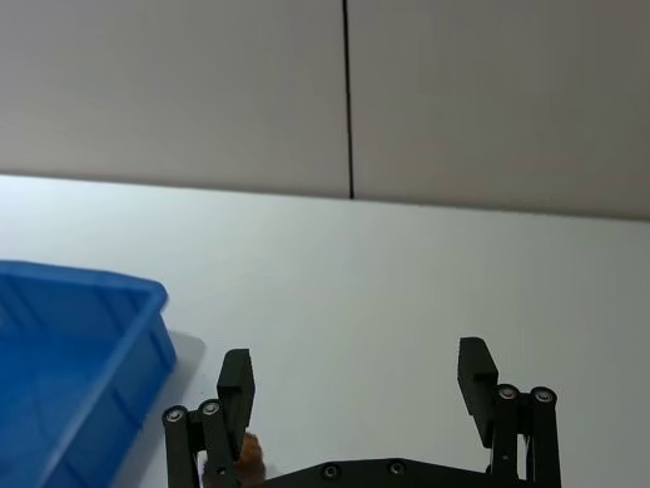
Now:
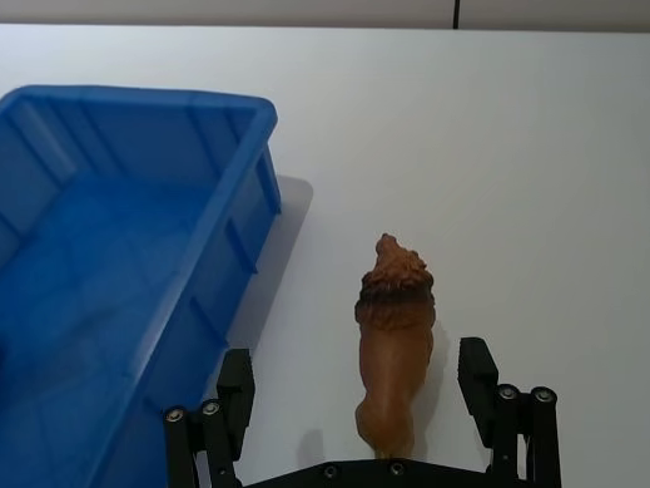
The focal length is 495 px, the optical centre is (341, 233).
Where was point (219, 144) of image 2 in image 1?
[122, 313]
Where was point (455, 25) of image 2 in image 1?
[351, 196]
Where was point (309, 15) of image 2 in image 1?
[229, 181]
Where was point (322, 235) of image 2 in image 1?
[205, 391]
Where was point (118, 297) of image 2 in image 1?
[17, 450]
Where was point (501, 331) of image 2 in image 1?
hidden
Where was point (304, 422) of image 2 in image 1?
out of view
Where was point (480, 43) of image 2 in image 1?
[364, 214]
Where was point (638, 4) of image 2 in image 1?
[488, 189]
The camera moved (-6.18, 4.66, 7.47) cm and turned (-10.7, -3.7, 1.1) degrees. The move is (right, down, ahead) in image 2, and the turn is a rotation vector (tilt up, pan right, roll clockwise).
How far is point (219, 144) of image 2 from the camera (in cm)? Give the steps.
Match in image 1: (122, 313)
Lens distortion: small
Without the rotation = (122, 313) rotated by (10.7, 3.7, -1.1) degrees = (162, 223)
Shift in y = 223 - 144 = 79 px
Pixels from centre = 223 - 233 = -10 px
Depth = (focal length * move down - pixels from centre * move ahead) / shift = (495 * 4.66 - (-10) * 7.47) / 79 = (2306.7 - (-74.7)) / 79 = 2381.4 / 79 = 30.1 cm
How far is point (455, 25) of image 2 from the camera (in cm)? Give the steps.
Match in image 1: (351, 196)
Lens distortion: small
Without the rotation = (351, 196) rotated by (10.7, 3.7, -1.1) degrees = (382, 100)
Shift in y = 100 - 25 = 75 px
Pixels from centre = 100 - 233 = -133 px
Depth = (focal length * move down - pixels from centre * move ahead) / shift = (495 * 4.66 - (-133) * 7.47) / 75 = (2306.7 - (-993.51)) / 75 = 3300.21 / 75 = 44.0 cm
